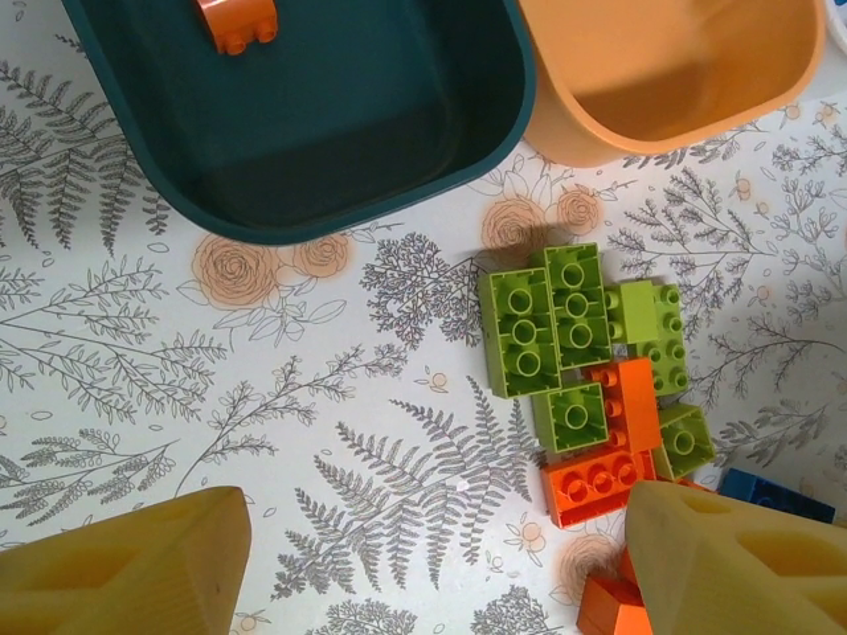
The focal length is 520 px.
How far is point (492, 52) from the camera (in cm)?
23.5
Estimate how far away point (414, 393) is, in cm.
26.9
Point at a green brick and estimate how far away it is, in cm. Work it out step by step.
Pixel: (569, 416)
Opposite edges: (534, 423), (604, 412)
Apparent size = sqrt((604 - 534)^2 + (423 - 412)^2) = 71 px
Physical size: about 3.7 cm
Distance from the camera = focal length * physical size / apparent size = 520 * 3.7 / 71 = 27.1 cm
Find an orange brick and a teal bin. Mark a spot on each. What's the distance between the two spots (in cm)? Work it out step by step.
Orange brick: pixel (625, 380), depth: about 26.5 cm
Teal bin: pixel (377, 105), depth: about 26.5 cm
Gap in the image plane: about 19.0 cm
Depth gap = 26.5 - 26.5 = 0.0 cm
Total distance = sqrt(gap in the image plane^2 + depth gap^2) = sqrt(19.0^2 + 0.0^2) = 19.0 cm
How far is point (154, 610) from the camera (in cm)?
6.4
